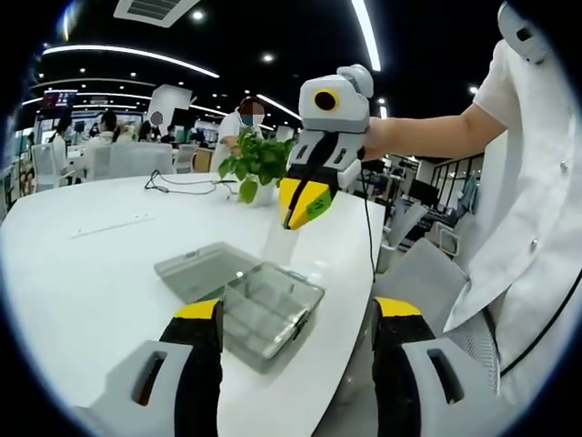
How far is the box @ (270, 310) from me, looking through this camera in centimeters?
approximately 27.0 cm
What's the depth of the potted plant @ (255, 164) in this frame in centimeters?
approximately 68.8 cm
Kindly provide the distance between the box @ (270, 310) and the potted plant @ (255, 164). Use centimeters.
approximately 55.2 cm
